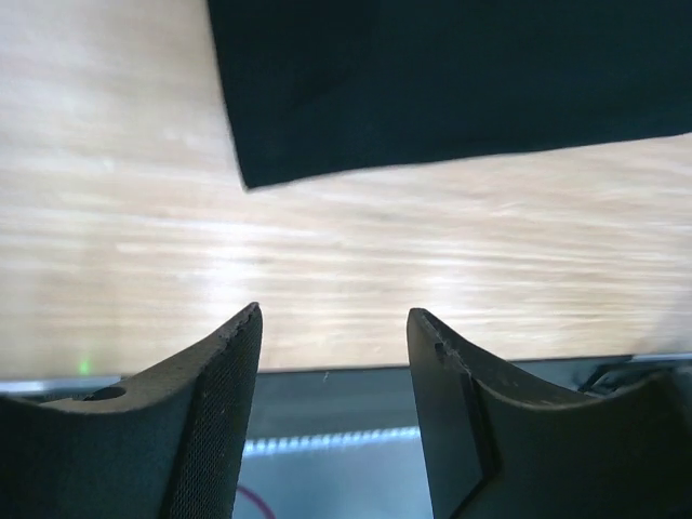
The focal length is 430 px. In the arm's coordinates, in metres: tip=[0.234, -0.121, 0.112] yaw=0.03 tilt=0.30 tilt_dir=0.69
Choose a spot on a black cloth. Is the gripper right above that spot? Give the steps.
Black cloth: at (337, 85)
Going straight down, the gripper lands at: (293, 178)
Error right in the picture ≈ 0.023 m
Error up in the picture ≈ 0.047 m
Picture right, in the arm's axes = (cos(yaw), sin(yaw)) = (cos(0.03), sin(0.03)) = (1.000, 0.030)
Picture up, in the arm's axes = (-sin(yaw), cos(yaw)) = (-0.030, 1.000)
Move = error right × picture right + error up × picture up = 0.023 × (1.000, 0.030) + 0.047 × (-0.030, 1.000) = (0.022, 0.048) m
Target = tip + move = (0.234, -0.121) + (0.022, 0.048) = (0.256, -0.073) m
Distance to move = √(0.022² + 0.048²) = 0.053 m
Lined up (within 0.02 m)? 0.053 ≥ 0.02, so no
